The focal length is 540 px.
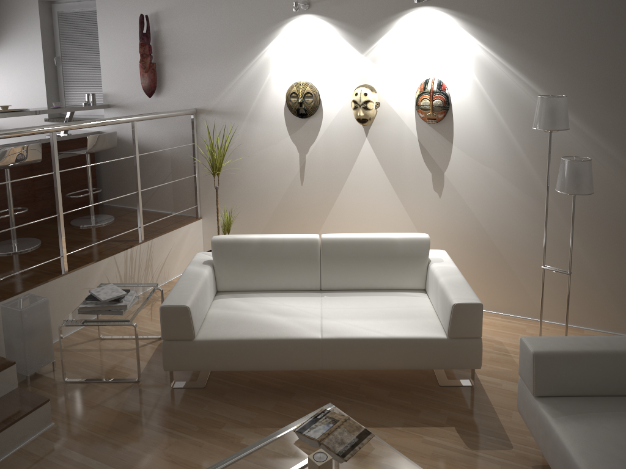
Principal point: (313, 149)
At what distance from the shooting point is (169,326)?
293cm

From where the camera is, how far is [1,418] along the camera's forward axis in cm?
266

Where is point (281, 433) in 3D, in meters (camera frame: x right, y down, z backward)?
(-0.14, 1.26, -2.37)

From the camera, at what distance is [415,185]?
4.17 metres

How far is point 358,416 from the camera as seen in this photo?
2.86 metres

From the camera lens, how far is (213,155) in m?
4.19

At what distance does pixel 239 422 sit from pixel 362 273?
1.17 m

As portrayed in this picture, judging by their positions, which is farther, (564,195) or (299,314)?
(564,195)

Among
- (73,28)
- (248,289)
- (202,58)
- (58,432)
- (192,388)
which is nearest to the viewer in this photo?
(58,432)

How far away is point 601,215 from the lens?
363 cm

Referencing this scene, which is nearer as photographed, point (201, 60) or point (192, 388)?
point (192, 388)

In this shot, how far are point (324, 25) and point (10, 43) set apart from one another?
12.7 ft

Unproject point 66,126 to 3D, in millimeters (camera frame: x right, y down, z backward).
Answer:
(-1709, -158, -3708)

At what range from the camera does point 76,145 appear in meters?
5.33

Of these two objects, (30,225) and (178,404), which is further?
(30,225)

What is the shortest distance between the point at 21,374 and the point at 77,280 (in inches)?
30.3

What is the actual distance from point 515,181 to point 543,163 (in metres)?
0.23

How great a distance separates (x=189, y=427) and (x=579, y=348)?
1.96 metres

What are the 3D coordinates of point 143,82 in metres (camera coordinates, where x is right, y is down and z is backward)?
(-1.62, -0.64, -5.11)

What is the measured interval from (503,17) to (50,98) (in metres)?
4.75

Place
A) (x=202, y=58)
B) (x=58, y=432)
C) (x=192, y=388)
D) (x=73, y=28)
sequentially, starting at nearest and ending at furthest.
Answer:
(x=58, y=432) → (x=192, y=388) → (x=202, y=58) → (x=73, y=28)

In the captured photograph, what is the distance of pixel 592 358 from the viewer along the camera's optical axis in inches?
93.6

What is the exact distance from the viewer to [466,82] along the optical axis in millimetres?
3892
